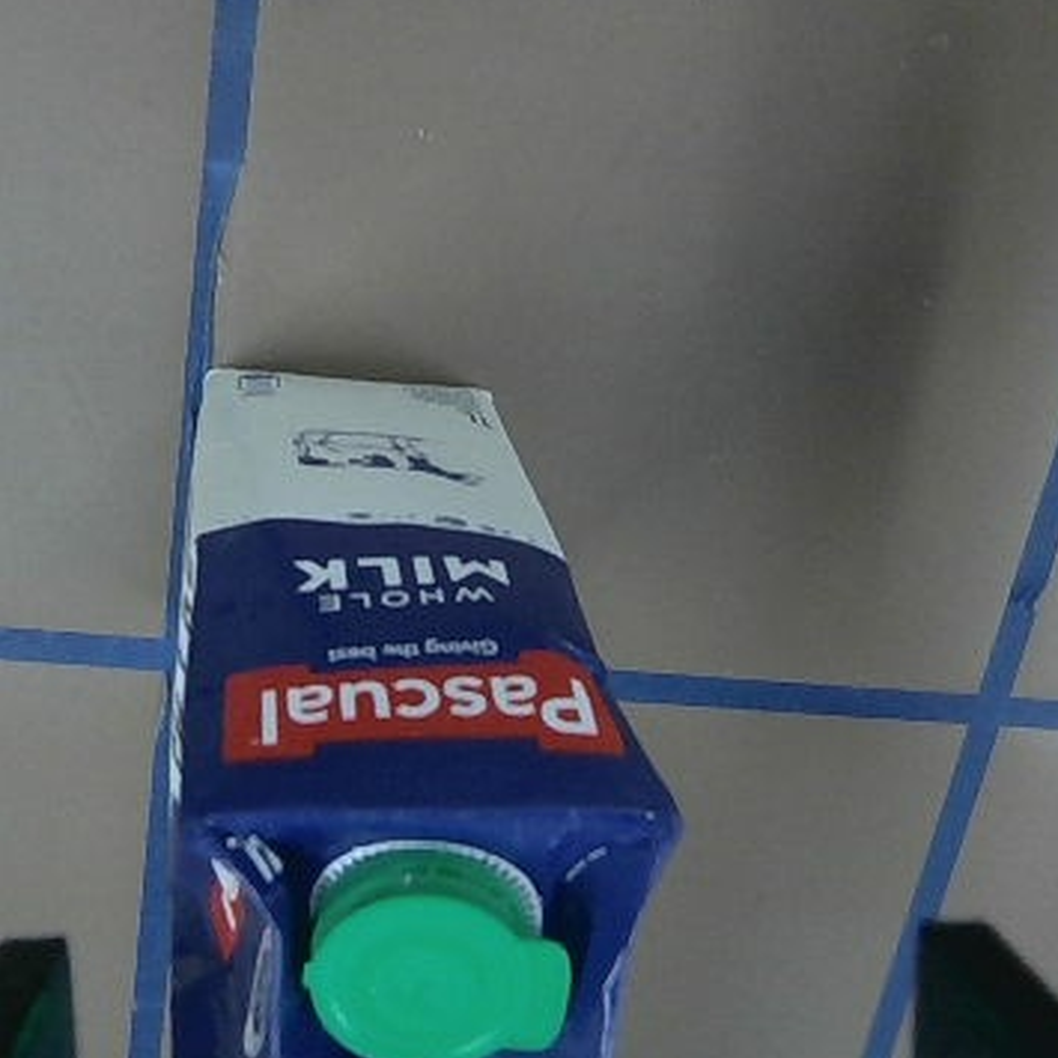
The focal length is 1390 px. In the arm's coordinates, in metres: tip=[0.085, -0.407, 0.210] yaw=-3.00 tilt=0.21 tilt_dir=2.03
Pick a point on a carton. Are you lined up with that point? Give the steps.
Carton: pixel (409, 731)
Spot straight below the gripper: (451, 809)
Offset right in the picture ~ -0.004 m
Offset up in the picture ~ 0.005 m
Picture right, in the arm's axes = (cos(yaw), sin(yaw)) = (cos(-3.00), sin(-3.00)) = (-0.990, -0.141)
Picture up, in the arm's axes = (-sin(yaw), cos(yaw)) = (0.141, -0.990)
Move = offset right * picture right + offset up * picture up = -0.004 * (-0.990, -0.141) + 0.005 * (0.141, -0.990) = (0.005, -0.004) m
New position = tip + move = (0.085, -0.407) + (0.005, -0.004) = (0.090, -0.411) m
Distance to move = sqrt(0.005**2 + (-0.004)**2) = 0.006 m
Lined up (within 0.02 m)? 0.006 < 0.02, so yes
